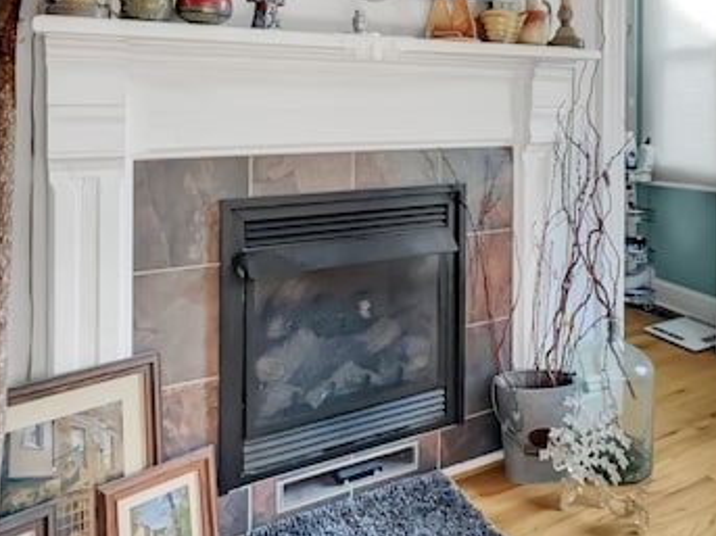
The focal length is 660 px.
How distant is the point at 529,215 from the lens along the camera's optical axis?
224 cm

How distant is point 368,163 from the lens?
1.96m

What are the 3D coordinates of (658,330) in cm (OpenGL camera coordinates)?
(162, -32, -363)

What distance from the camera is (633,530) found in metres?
1.98

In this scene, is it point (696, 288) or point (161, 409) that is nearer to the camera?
point (161, 409)

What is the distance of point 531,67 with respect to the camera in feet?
6.87

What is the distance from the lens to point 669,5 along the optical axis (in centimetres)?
379

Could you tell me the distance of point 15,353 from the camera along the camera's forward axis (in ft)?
5.34

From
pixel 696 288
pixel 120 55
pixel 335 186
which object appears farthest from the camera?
pixel 696 288

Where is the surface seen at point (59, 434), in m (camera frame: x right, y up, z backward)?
(-0.69, -0.38, -1.62)

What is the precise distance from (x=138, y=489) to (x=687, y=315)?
331 cm

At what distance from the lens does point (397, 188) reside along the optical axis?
6.60ft

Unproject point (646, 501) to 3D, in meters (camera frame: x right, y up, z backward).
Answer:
(0.88, -0.70, -2.13)

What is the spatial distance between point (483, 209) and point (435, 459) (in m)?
0.83

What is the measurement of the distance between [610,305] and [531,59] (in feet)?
3.22

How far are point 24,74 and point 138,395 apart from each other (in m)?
0.83

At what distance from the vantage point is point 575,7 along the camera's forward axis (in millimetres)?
2286

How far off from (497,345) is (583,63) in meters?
1.05

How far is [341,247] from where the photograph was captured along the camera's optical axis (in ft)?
6.39

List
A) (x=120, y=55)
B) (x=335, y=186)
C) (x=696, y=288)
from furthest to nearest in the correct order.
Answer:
(x=696, y=288) > (x=335, y=186) > (x=120, y=55)

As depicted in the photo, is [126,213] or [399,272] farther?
[399,272]

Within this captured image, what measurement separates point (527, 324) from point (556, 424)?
0.33 m
